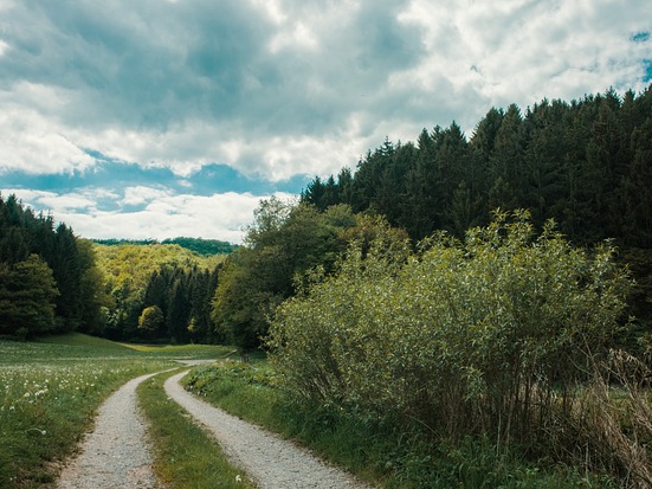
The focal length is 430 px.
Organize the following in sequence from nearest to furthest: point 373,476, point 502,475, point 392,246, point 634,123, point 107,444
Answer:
point 502,475 → point 373,476 → point 107,444 → point 392,246 → point 634,123

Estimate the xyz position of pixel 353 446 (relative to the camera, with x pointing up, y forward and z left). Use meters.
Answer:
(-4.45, 9.49, -0.60)

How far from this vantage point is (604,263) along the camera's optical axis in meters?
7.34

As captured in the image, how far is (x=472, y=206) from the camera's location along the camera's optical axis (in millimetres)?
45713

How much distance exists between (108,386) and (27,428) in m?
14.3

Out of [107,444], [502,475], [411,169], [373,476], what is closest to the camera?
[502,475]

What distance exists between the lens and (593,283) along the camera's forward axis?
743 cm

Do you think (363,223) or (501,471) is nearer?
(501,471)

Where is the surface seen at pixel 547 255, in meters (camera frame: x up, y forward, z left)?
(-0.18, 7.36, -3.81)

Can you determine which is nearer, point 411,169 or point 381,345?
point 381,345

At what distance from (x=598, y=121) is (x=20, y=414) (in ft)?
171

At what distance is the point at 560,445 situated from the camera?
299 inches

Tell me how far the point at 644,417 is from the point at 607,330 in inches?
57.7

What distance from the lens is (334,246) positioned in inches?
1902

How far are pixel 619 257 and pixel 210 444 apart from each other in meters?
34.7

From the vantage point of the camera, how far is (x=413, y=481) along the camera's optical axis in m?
7.57

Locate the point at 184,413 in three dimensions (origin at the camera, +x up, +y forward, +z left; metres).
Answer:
(-5.73, 14.71, 4.81)

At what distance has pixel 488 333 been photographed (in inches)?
278

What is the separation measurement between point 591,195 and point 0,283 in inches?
3051

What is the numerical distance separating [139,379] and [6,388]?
17.5m

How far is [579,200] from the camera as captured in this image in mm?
42161

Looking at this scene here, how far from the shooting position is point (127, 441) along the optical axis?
1077 cm

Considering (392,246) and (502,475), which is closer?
(502,475)
